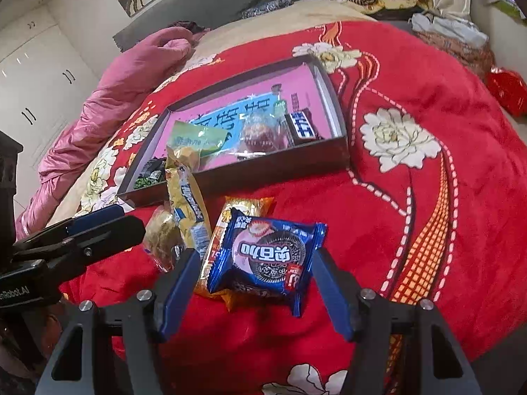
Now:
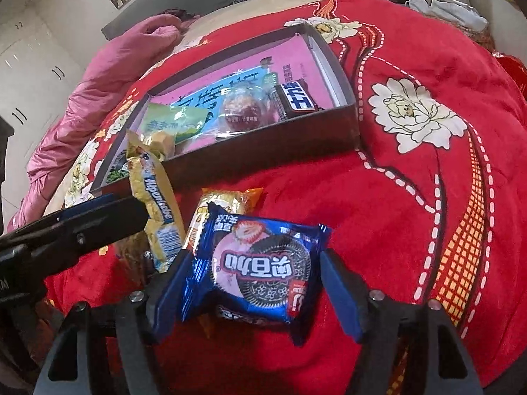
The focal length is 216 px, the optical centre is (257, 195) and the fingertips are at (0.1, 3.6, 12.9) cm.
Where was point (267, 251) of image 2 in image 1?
[272, 242]
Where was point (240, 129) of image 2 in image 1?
[256, 151]
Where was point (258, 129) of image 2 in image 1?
[271, 153]
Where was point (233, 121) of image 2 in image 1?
[252, 144]
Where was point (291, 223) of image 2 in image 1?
[293, 222]
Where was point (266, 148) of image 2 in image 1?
[276, 167]
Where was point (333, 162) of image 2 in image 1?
[328, 178]
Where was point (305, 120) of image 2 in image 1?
[308, 147]
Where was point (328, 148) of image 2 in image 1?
[324, 168]
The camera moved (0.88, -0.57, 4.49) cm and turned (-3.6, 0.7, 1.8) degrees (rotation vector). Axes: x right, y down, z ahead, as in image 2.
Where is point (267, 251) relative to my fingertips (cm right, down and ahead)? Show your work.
In image 1: (272, 242)
Lens distortion: small
Without the rotation = (272, 242) rotated by (3.6, -0.7, -1.8) degrees = (270, 227)
Parallax in y = 227 - 251 = -24 px
Pixels from centre = 227 - 195 = 32 px
Depth = (focal length * move down - pixels from centre * move ahead) / parallax = (216 * (-0.57) - 32 * 4.49) / (-24) = (-123.12 - 143.68) / (-24) = -266.8 / (-24) = 11.1 cm
Right of the camera = (x - centre x) * depth / focal length = (267 - 257) * 11.1 / 216 = 0.5 cm
Down from the camera = (y - centre y) * depth / focal length = (251 - 195) * 11.1 / 216 = 2.9 cm
From the fingertips = (right, down, depth) - fingertips = (0.5, 2.9, 11.1) - (0.1, 3.6, 12.9) = (0.4, -0.7, -1.8) cm
Between the fingers? maybe
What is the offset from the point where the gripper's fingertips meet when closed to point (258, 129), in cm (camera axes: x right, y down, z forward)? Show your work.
In image 1: (271, 153)
Lens distortion: small
Without the rotation = (271, 153) rotated by (3.6, -0.7, -1.8) degrees = (267, 138)
Parallax in x = 267 - 258 = 9 px, too small to triangulate
Estimated depth: about 13.2 cm
Right of the camera: about 0.0 cm
Down from the camera: about -4.2 cm
From the fingertips = (right, down, depth) - fingertips = (0.0, -4.2, 13.2) - (0.1, 3.6, 12.9) = (-0.1, -7.8, 0.3) cm
Between the fingers? no
